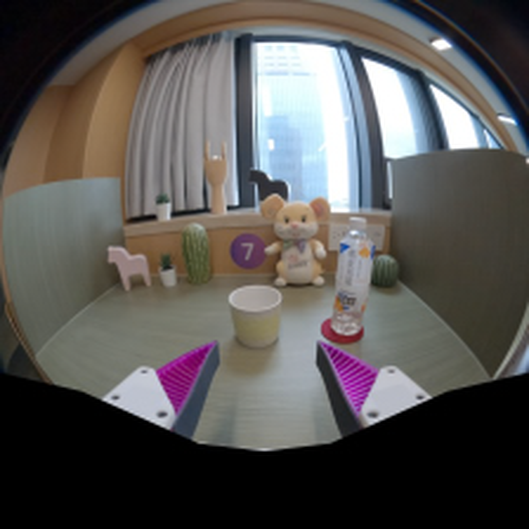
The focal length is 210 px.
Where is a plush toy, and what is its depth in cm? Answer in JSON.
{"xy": [296, 225], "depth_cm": 52.4}
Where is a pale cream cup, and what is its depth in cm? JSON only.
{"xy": [260, 315], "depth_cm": 31.9}
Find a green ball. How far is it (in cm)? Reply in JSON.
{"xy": [383, 272], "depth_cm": 53.1}
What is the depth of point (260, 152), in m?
1.134
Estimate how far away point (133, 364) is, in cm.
28.2
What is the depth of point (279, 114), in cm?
105.0
